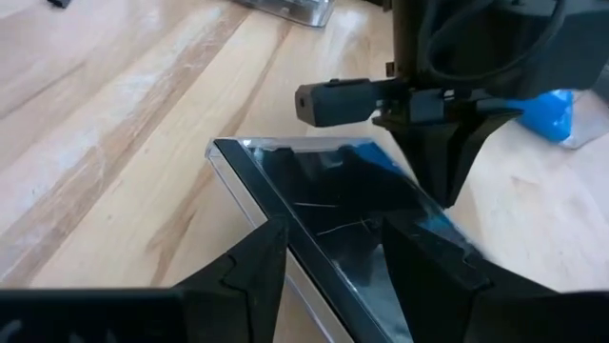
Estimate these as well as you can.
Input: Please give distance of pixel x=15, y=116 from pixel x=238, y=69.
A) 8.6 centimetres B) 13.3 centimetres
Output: B
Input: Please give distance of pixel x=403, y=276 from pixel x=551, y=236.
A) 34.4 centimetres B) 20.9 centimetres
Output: B
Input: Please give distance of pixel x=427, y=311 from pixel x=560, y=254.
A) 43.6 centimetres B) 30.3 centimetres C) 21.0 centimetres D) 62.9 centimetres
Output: C
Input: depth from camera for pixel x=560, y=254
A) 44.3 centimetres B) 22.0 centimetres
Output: B
